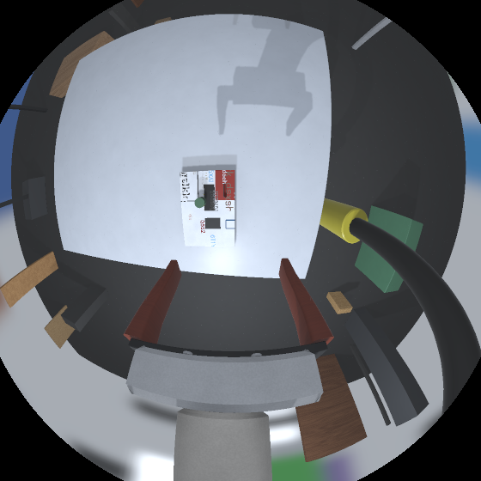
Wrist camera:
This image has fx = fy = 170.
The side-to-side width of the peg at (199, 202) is 2.0 cm.
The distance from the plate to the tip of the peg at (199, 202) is 2.0 cm.
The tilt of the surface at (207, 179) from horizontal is 0°.
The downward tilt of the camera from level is 69°.
